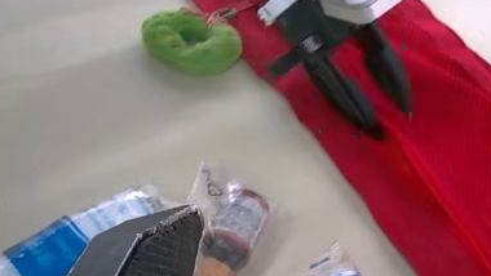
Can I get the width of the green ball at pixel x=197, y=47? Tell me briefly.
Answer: Side to side, the width of the green ball at pixel x=197, y=47 is about 7.6 cm.
